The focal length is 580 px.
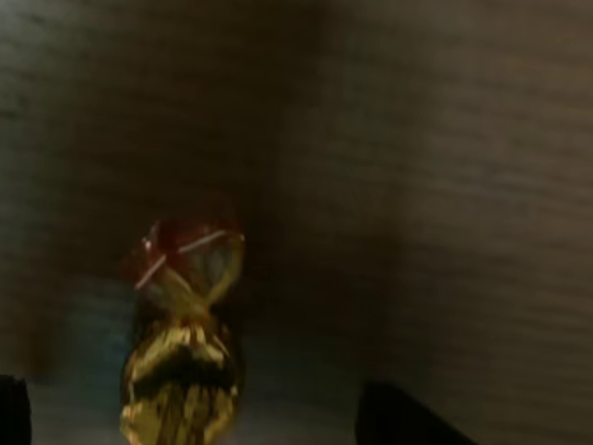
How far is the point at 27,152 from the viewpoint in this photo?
0.090 metres

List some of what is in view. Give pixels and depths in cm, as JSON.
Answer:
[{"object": "gold-wrapped candy", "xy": [182, 366], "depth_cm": 9.3}]

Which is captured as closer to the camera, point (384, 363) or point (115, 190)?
point (115, 190)

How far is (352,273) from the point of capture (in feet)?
0.355

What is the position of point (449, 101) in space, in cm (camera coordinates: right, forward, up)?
(2.5, 10.0, 2.0)

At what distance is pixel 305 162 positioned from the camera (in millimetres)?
99

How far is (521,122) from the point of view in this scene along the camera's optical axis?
0.104 m

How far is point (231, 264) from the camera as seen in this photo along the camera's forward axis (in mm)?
96

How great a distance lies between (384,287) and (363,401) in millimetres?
21

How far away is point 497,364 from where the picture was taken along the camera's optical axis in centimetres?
12.1

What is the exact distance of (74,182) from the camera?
0.306 feet

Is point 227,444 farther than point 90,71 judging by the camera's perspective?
Yes

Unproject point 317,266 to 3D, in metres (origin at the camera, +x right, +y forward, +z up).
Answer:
(0.003, 0.106, -0.008)

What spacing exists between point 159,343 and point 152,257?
14 mm

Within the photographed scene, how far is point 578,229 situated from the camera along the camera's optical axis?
0.113 meters

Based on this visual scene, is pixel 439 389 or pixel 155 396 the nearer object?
pixel 155 396

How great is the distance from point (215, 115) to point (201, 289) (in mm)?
29

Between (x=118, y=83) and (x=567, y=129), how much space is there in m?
0.076
